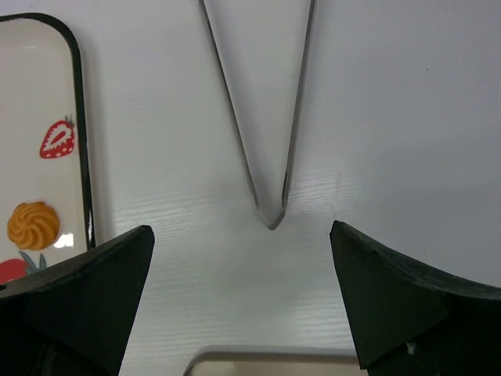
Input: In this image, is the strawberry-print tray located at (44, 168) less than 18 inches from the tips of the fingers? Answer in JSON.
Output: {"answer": true}
